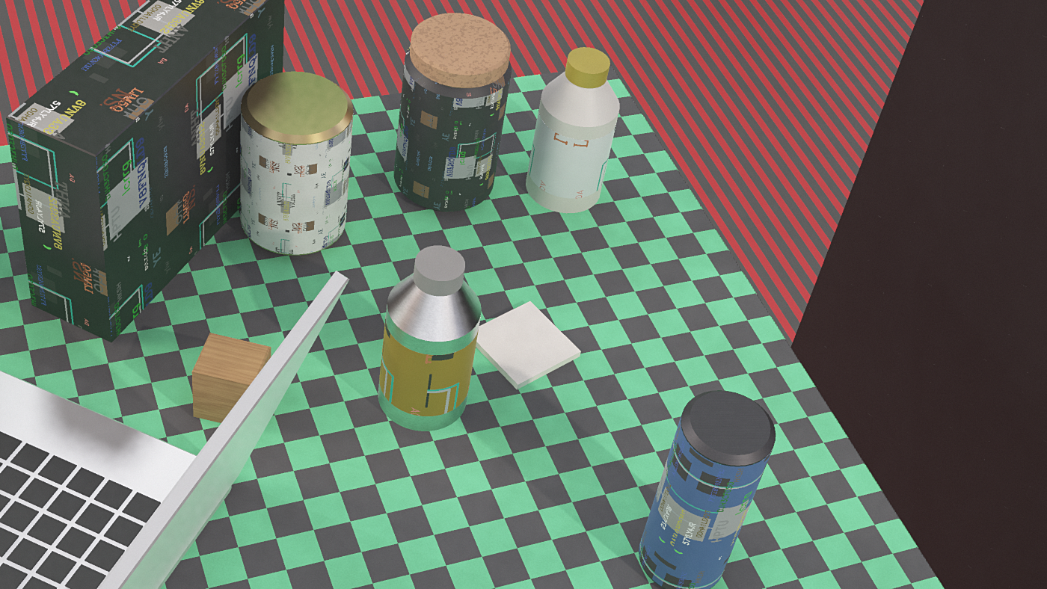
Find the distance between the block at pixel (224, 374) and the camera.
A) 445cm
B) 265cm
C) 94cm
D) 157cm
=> C
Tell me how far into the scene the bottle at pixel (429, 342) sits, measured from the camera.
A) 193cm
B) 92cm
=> B
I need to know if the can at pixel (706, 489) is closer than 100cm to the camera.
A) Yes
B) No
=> A
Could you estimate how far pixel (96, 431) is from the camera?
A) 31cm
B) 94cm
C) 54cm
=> B
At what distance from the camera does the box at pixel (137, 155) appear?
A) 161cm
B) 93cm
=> B
